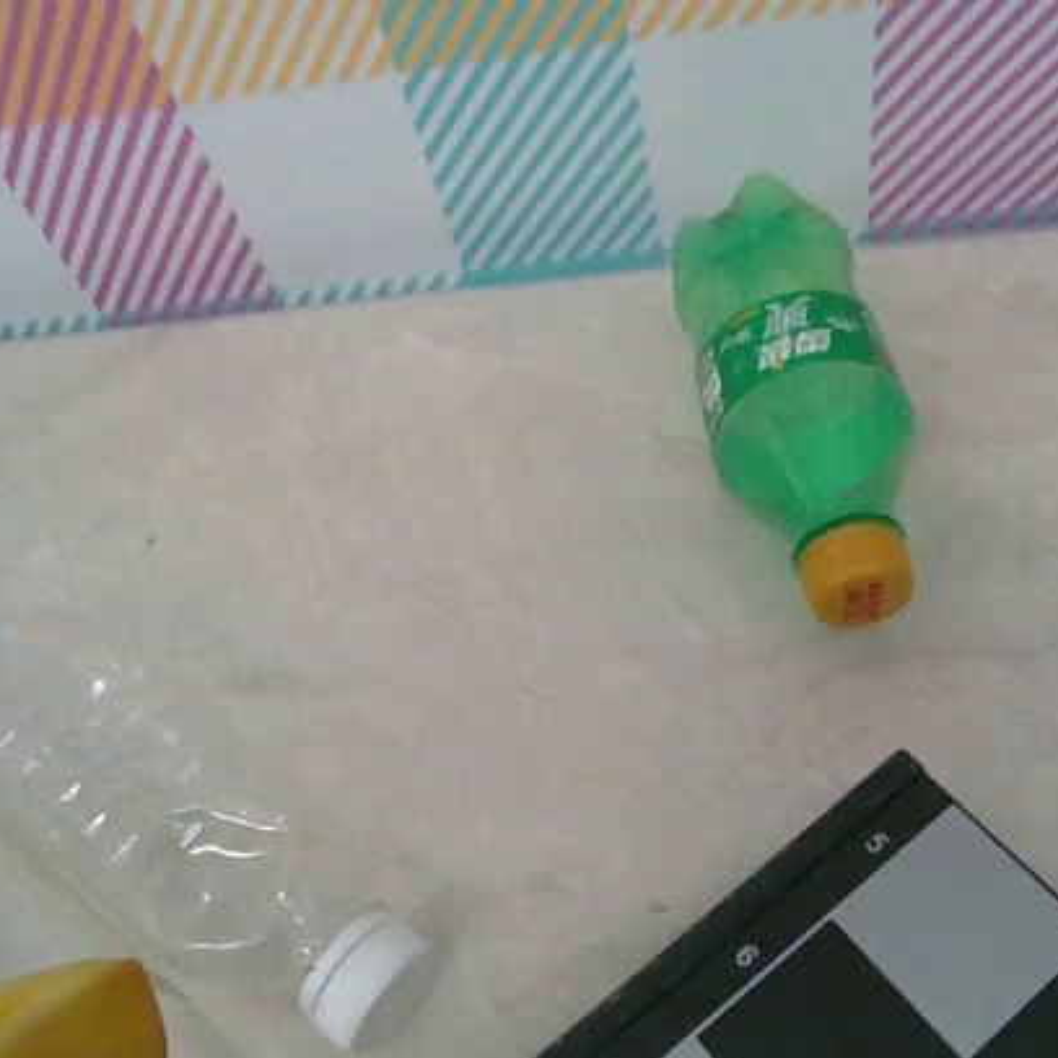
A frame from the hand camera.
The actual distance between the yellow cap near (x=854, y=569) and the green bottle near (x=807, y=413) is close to 4.9 centimeters.
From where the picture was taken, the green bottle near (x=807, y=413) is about 28.8 centimeters away.
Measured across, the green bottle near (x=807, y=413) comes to 5.7 centimeters.
